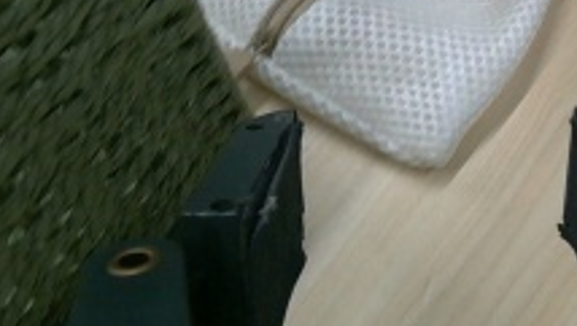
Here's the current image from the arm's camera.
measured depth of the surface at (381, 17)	193 mm
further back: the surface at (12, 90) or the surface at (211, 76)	the surface at (211, 76)
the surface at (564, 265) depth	174 mm
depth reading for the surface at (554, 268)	174 mm
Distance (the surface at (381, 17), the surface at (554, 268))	99 mm
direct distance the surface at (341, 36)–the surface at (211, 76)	53 mm
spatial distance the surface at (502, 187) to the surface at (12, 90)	141 mm
